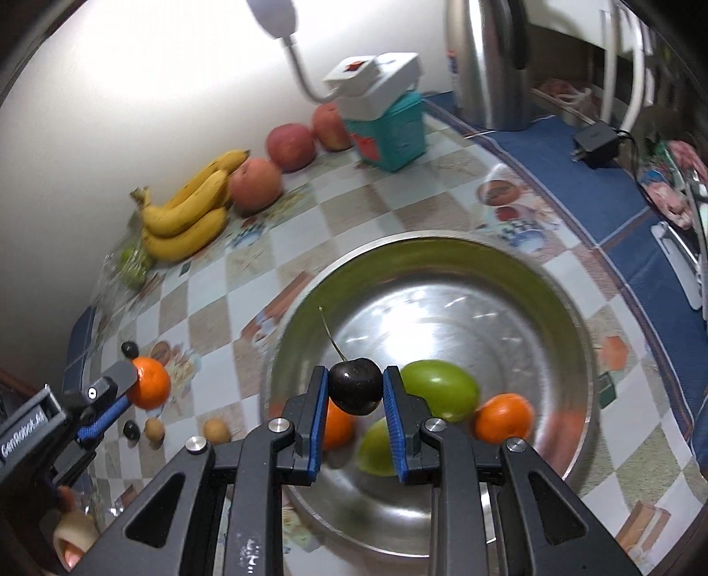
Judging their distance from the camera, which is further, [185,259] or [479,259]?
[185,259]

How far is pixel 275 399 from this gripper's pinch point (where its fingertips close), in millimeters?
87

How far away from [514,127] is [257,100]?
391 millimetres

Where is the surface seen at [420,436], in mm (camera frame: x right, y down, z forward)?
(21, 41, 75)

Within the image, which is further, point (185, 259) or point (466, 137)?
point (185, 259)

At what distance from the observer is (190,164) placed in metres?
0.36

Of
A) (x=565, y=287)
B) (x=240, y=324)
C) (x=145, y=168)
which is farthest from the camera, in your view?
(x=145, y=168)

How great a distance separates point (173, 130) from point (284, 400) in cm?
44.6

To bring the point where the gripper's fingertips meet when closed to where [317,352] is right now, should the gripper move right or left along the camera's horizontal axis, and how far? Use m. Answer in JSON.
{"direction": "left", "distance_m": 0.030}

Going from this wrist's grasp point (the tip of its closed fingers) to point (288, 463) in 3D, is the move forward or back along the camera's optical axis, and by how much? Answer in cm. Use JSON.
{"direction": "back", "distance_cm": 6.3}

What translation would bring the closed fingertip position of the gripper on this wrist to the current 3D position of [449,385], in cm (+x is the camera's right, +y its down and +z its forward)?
(5.6, 1.0, 1.8)

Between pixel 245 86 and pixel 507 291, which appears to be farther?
pixel 245 86

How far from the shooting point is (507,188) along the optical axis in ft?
0.78

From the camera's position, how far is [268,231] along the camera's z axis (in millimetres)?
307

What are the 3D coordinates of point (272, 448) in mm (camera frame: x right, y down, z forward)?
(-23, 41, 68)

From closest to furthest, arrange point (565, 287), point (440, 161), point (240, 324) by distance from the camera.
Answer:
point (565, 287) < point (240, 324) < point (440, 161)

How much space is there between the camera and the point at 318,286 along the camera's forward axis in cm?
21.1

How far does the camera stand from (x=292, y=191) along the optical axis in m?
0.34

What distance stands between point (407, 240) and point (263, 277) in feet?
0.52

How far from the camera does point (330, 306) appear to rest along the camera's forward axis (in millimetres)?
218

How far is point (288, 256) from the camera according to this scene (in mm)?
278

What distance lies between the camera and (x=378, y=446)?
14.4 centimetres

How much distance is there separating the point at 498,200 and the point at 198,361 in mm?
358

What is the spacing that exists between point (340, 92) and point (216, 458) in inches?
10.71

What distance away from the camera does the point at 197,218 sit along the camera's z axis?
0.32 metres

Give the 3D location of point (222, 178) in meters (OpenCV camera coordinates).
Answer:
(-0.178, -0.172, 0.312)

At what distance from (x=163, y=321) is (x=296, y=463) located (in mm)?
342
